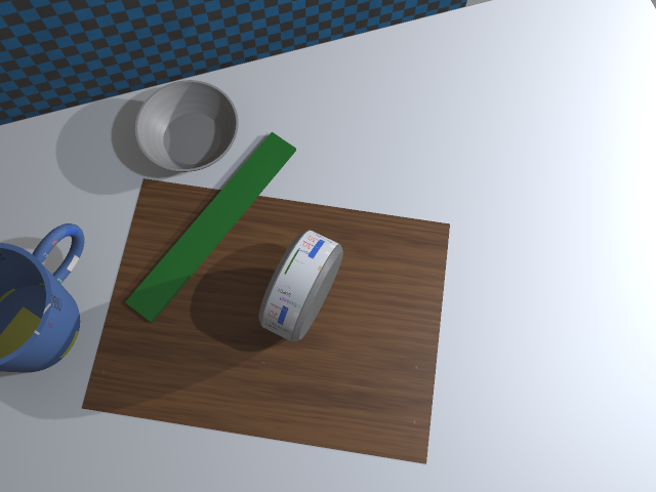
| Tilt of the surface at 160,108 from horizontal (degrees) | 55 |
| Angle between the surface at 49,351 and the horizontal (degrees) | 84 |
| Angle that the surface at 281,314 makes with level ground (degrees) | 50 |
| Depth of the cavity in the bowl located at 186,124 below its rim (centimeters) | 2.5 |
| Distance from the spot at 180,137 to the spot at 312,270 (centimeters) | 21.1 |
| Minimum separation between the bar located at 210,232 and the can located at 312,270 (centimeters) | 6.8 |
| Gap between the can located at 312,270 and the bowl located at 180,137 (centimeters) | 10.6 |
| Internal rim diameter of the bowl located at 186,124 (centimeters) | 8.7 |
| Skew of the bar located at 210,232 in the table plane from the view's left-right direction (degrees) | 54 |
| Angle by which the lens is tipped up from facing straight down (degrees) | 18 |
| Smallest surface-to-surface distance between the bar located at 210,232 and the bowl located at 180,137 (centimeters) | 1.9 |
